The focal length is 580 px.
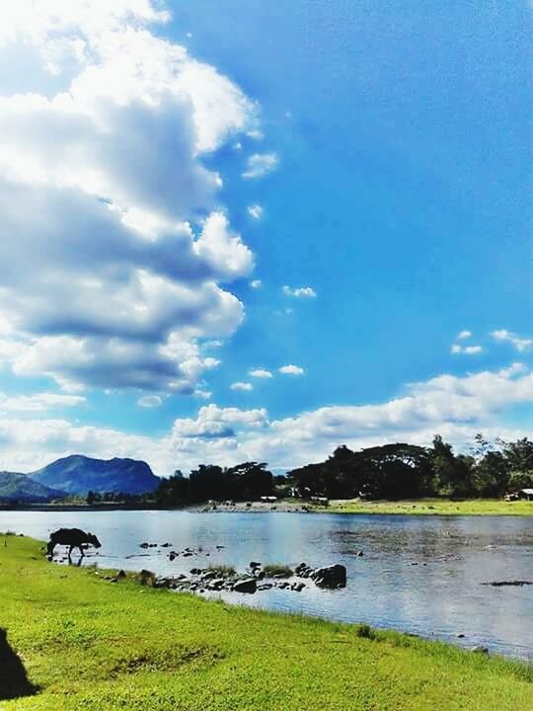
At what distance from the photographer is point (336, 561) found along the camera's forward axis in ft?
170

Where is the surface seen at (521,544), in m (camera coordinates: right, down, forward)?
(26.88, 19.91, 60.69)

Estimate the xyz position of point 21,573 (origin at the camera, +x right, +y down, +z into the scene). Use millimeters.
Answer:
(-14544, 12905, 34156)

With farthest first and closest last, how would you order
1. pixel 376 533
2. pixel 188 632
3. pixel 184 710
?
pixel 376 533, pixel 188 632, pixel 184 710

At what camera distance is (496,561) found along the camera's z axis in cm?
4916

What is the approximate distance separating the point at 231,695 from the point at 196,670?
2.39m

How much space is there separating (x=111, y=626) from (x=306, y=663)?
7.64 m

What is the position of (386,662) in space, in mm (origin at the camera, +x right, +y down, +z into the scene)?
(3838, 9809, 18438)

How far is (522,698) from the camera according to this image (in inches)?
612

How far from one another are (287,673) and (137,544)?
193ft

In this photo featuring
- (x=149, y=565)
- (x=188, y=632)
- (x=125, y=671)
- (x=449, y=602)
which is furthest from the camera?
(x=149, y=565)

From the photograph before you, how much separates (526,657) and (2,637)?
19.0 meters

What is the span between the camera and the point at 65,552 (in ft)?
191

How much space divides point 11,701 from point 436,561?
1690 inches

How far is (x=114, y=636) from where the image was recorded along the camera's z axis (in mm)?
19734

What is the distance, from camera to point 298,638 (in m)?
21.2

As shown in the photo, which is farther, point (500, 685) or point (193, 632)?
point (193, 632)

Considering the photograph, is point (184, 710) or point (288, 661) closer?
point (184, 710)

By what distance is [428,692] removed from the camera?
1566 cm

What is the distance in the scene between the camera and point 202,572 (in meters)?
44.6

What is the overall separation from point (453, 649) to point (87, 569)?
89.1 feet

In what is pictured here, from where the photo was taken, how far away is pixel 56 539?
52438mm
